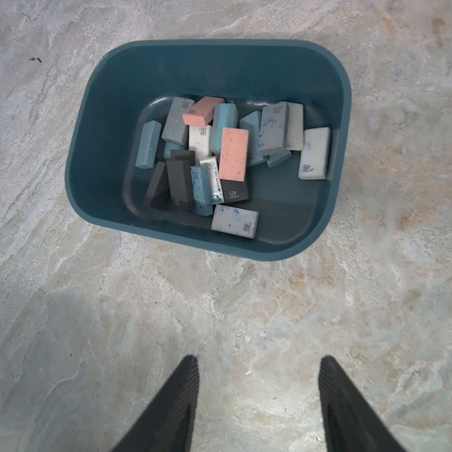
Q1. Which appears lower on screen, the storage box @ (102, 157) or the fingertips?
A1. the fingertips

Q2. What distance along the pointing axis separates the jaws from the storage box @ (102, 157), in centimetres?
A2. 20.2

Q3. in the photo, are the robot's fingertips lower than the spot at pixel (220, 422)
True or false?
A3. false

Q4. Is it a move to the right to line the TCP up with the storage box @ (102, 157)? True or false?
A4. false

